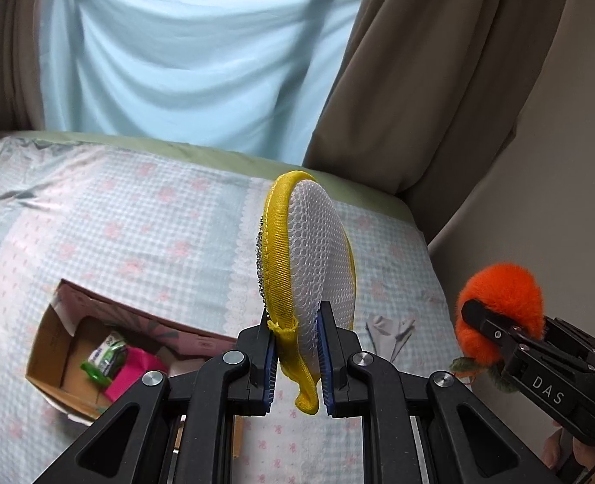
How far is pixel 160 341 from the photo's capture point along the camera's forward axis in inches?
14.68

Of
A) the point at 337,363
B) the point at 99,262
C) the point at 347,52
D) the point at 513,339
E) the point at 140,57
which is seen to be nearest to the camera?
the point at 337,363

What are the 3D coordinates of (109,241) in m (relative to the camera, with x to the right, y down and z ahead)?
(-0.396, 0.000, 0.462)

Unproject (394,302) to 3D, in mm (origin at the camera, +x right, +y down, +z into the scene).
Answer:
(224, 140, 577)

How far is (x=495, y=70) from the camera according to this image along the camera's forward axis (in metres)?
0.495

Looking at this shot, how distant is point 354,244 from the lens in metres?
0.658

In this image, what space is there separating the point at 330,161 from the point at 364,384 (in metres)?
0.828

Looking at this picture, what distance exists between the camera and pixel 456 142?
2.268 ft

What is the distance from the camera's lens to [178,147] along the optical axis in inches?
28.23

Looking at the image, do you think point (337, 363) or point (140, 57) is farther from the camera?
point (140, 57)

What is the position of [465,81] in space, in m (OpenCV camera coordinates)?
(0.479, -0.458, 0.546)

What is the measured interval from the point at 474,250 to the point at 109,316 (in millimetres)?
966

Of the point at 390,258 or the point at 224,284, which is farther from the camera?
the point at 390,258

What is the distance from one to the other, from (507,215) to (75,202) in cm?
118.3

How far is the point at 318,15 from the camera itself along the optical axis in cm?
61.7

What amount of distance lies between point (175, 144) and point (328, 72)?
555 millimetres

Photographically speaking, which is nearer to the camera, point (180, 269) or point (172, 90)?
point (180, 269)

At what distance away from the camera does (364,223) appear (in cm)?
71.7

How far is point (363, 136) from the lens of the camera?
728 mm

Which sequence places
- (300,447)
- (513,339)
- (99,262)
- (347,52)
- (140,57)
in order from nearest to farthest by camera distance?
1. (513,339)
2. (300,447)
3. (99,262)
4. (347,52)
5. (140,57)

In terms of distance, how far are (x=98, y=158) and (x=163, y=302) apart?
19.84 inches

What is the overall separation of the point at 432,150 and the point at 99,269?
934 mm

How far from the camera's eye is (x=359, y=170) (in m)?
0.828
